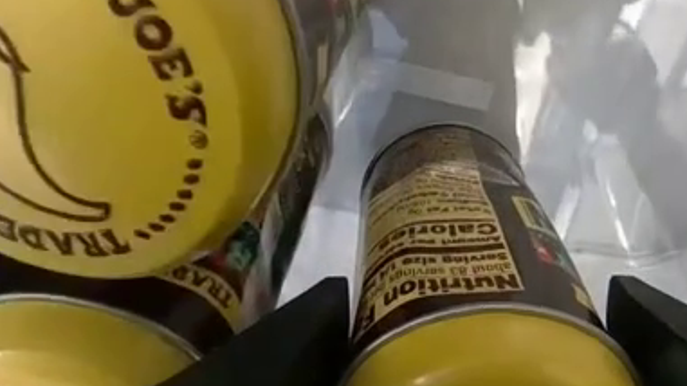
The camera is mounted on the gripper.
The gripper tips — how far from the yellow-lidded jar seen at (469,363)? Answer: around 0.039 metres
